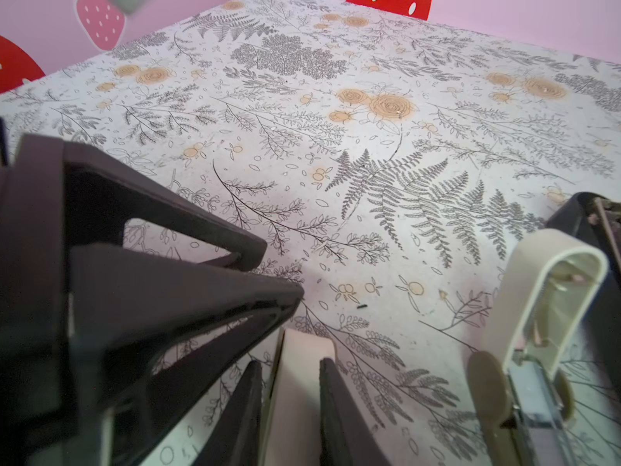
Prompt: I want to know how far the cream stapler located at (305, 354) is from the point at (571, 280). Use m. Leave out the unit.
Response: 0.104

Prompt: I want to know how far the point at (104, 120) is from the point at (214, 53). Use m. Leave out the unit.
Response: 0.167

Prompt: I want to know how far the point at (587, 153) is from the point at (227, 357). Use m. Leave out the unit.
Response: 0.321

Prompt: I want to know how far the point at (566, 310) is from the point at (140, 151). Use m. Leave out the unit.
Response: 0.296

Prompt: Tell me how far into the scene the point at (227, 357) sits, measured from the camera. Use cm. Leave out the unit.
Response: 8.9

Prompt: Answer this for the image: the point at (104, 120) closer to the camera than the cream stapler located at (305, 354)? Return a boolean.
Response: false

